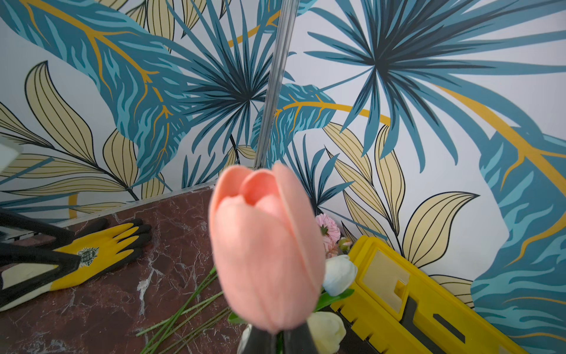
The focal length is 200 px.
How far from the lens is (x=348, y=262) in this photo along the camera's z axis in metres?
0.22

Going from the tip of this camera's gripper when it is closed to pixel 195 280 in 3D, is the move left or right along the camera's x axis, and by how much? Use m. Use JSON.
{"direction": "left", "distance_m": 0.194}

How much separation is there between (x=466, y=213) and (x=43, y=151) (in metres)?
0.88

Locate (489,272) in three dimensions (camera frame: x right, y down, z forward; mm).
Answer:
(391, 169, 367)

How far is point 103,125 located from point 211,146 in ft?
0.93

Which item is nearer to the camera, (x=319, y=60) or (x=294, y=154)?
(x=319, y=60)

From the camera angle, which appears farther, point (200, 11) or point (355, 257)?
point (200, 11)

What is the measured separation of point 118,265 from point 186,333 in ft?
0.68

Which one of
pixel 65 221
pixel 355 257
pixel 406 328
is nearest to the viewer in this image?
pixel 406 328

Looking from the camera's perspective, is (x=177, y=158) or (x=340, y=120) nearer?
(x=340, y=120)

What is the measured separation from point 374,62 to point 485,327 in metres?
0.51

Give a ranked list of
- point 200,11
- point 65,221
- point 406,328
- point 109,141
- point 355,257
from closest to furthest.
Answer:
point 406,328, point 355,257, point 200,11, point 109,141, point 65,221

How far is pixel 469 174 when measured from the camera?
361mm

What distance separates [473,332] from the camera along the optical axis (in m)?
0.34

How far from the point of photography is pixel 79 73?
0.40 metres

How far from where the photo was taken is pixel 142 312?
0.40 m

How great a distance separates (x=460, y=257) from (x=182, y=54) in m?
0.74

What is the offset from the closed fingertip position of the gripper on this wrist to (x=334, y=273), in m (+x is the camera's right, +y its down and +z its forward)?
(0.061, 0.050, 0.122)

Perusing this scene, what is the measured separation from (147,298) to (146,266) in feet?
0.23

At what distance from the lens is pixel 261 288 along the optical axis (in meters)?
0.06

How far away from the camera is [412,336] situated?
307 millimetres

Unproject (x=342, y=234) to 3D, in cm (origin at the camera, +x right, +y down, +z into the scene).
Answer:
(19.7, 17.0, 60.7)

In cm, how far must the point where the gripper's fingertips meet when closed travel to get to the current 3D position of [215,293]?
43.5

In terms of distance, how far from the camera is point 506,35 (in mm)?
297

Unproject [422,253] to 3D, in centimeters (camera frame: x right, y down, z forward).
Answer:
(32.6, 16.6, 44.7)

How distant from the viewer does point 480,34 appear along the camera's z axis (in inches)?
12.41

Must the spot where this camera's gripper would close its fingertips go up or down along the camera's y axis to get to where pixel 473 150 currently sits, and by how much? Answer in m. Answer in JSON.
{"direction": "up", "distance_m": 0.091}
